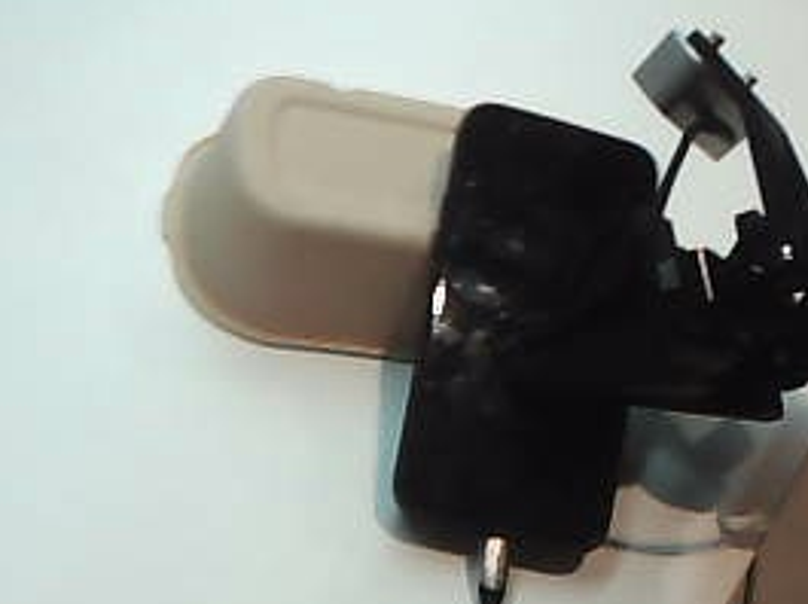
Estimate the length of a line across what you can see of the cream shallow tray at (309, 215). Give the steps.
Physical span ≈ 10.4 cm
Edges: (277, 345), (327, 87)
Apparent span = √((327 - 277)² + (345 - 87)²) = 263 px
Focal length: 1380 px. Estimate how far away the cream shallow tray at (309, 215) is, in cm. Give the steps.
Distance from the camera = focal length × physical span / apparent span = 1380 × 10.4 / 263 = 54.6 cm
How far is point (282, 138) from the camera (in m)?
0.526
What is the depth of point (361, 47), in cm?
64.9
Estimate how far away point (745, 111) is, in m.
0.491
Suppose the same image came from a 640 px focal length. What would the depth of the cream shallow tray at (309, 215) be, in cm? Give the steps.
Distance from the camera = focal length × physical span / apparent span = 640 × 10.4 / 263 = 25.3 cm
